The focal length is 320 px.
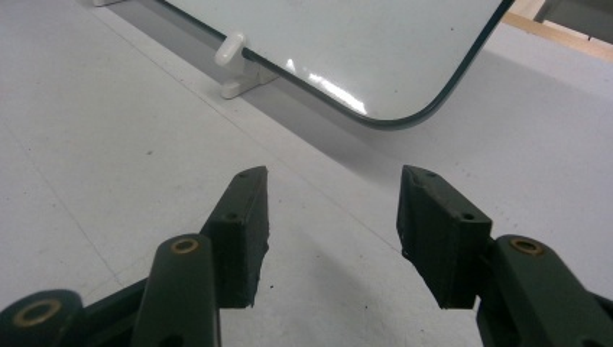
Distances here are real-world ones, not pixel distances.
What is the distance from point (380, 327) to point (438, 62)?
119 millimetres

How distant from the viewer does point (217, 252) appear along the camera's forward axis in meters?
0.07

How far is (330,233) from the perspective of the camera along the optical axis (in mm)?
148

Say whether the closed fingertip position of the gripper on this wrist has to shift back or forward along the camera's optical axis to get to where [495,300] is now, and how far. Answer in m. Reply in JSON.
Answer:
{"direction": "back", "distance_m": 0.046}

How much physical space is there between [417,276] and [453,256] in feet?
0.24

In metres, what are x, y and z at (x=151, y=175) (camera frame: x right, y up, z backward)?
(-0.079, -0.001, -0.159)

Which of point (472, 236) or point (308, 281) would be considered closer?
point (472, 236)

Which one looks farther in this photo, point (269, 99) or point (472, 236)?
point (269, 99)

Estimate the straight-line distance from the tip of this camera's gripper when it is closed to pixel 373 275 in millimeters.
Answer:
49

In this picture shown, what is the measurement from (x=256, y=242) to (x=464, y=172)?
145mm

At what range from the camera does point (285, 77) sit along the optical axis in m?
0.18

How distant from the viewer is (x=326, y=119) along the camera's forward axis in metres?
0.20

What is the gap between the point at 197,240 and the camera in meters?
0.07

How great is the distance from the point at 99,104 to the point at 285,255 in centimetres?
14.9

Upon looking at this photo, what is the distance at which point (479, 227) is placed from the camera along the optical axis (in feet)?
0.23

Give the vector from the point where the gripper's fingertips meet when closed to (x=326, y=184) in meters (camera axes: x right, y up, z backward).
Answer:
(0.002, 0.001, -0.053)

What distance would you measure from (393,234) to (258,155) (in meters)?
0.08

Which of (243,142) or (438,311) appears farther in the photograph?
(243,142)

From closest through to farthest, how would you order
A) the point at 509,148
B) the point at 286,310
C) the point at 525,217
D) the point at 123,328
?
the point at 123,328 → the point at 286,310 → the point at 525,217 → the point at 509,148

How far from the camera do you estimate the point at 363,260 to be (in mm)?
141

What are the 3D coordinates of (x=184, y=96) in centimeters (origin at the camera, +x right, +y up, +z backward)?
(-7.8, 4.9, -20.1)

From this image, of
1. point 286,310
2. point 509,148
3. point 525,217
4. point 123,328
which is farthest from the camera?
point 509,148

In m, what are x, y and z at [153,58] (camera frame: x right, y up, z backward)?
(-0.109, 0.082, -0.224)

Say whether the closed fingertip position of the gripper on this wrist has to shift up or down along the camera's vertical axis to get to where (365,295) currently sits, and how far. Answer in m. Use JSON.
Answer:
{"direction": "down", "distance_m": 0.045}

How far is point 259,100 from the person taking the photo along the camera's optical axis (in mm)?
205

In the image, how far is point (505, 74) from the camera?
25.5 cm
